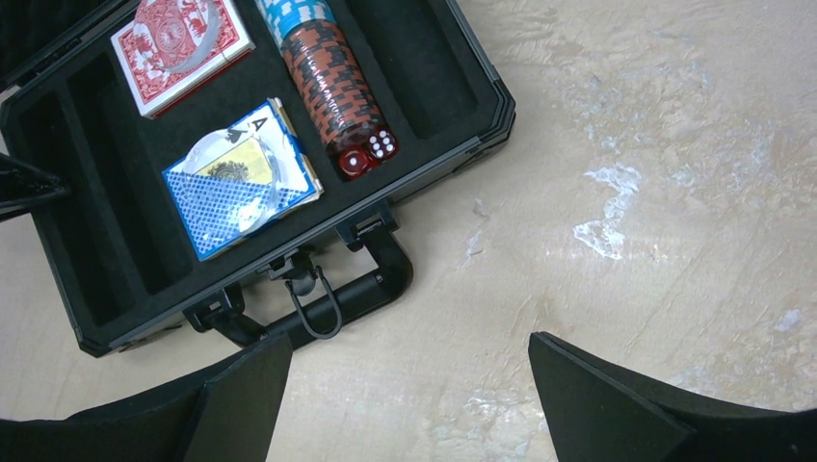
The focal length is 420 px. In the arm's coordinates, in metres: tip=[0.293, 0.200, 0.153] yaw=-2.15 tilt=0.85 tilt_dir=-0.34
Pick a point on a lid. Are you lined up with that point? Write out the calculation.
Lid: pixel (43, 24)
Going straight down, the gripper lands at: (463, 306)
Offset right in the picture ≈ -0.282 m
Offset up in the picture ≈ 0.198 m
Picture right, in the arm's axes = (cos(yaw), sin(yaw)) = (cos(-2.15), sin(-2.15)) = (-0.547, -0.837)
Picture up, in the arm's axes = (-sin(yaw), cos(yaw)) = (0.837, -0.547)
Move = offset right * picture right + offset up * picture up = -0.282 * (-0.547, -0.837) + 0.198 * (0.837, -0.547) = (0.320, 0.128) m
New position = tip + move = (0.293, 0.200) + (0.320, 0.128) = (0.613, 0.328) m
Distance to move = sqrt(0.320^2 + 0.128^2) = 0.345 m
Lined up (within 0.02 m)? 0.345 >= 0.02, so no
